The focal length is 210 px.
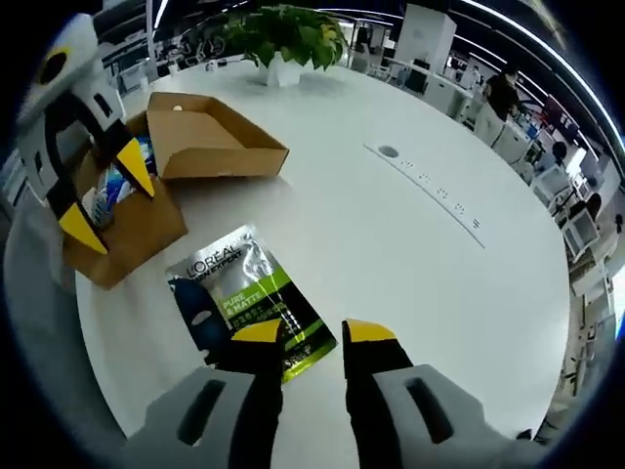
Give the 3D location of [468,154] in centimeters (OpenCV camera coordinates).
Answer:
(44.0, -21.6, 43.4)

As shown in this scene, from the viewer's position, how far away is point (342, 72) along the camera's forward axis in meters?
0.755

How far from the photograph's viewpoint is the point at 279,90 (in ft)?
1.687

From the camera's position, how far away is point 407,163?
34.4cm

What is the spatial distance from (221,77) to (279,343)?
98.7 centimetres

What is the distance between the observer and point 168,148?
191 millimetres

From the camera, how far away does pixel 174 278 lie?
182 mm

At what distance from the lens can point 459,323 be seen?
18.4cm

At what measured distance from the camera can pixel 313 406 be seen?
134mm

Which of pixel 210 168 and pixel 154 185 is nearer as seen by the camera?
pixel 154 185

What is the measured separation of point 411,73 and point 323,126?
476.0cm

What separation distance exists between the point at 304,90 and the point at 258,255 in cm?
55.5

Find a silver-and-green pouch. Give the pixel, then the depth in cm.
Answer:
[248,298], 18.6 cm

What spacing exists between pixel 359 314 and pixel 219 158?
0.207m

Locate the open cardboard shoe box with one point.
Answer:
(132, 231)

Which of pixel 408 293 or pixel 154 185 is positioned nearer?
pixel 154 185

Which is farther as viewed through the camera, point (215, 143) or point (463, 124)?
point (463, 124)

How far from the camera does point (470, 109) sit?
1.713 meters

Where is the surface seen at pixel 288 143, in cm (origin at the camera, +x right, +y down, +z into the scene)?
(-4.4, -15.5, 33.9)

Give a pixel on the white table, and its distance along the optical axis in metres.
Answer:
(410,264), 0.226 metres
